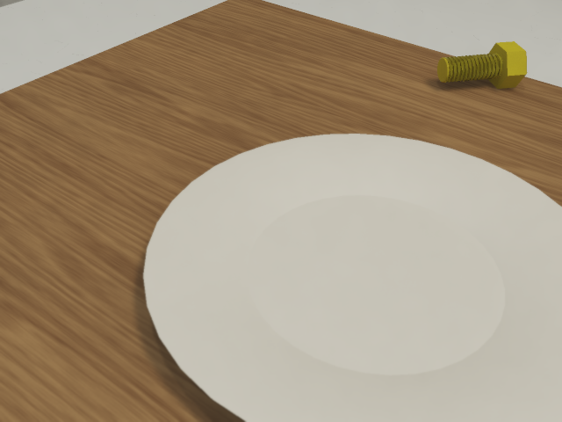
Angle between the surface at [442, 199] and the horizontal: 23°
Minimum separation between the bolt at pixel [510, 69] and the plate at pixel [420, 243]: 0.086 meters
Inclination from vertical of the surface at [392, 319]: 90°
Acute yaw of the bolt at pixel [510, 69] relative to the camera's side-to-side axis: 12°
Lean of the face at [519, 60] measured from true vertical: 30°
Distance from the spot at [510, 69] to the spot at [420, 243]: 0.172 meters
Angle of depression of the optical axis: 38°
